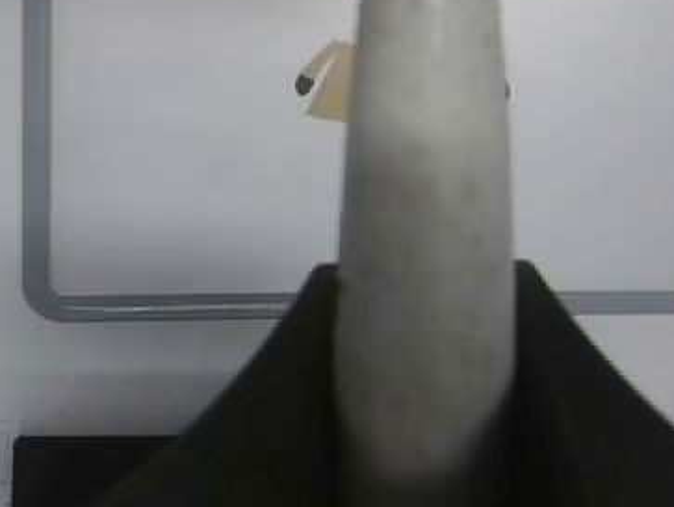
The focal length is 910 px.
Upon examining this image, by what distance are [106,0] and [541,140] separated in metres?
0.140

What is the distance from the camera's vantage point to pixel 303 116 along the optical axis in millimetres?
283

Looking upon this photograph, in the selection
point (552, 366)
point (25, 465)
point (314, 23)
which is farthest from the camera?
point (25, 465)

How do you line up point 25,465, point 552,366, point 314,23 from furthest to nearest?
point 25,465 > point 314,23 > point 552,366

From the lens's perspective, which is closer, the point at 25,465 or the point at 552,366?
the point at 552,366

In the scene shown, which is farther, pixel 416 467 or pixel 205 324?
pixel 205 324

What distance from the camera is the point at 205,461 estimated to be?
0.266 feet

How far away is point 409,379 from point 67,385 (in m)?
0.228

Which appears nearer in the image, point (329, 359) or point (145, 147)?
point (329, 359)

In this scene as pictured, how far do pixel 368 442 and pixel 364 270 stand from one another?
0.018 meters

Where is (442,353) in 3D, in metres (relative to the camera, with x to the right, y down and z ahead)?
(0.011, 0.010, 0.095)

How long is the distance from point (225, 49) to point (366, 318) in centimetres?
19.7

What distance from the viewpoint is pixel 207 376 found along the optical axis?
0.304 meters

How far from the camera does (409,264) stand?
0.095 metres

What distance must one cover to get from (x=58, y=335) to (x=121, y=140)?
0.065 m

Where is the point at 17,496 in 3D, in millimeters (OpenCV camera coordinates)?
(-97, 74, 306)

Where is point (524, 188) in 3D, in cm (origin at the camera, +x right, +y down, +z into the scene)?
(6.0, -2.1, 28.9)

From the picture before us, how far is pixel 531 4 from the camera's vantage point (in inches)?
10.95

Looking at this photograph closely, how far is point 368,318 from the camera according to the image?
9.8 cm

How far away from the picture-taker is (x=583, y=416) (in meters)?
0.083

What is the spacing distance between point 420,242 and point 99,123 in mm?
208

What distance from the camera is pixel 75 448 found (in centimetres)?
30.4

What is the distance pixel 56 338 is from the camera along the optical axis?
0.300m
